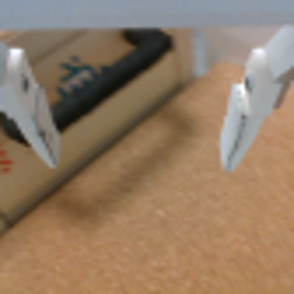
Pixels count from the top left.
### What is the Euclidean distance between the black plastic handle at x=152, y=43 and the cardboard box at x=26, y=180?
Approximately 237 mm.

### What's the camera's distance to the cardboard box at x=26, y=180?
Approximately 482 mm.

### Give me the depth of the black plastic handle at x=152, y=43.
Approximately 438 mm.

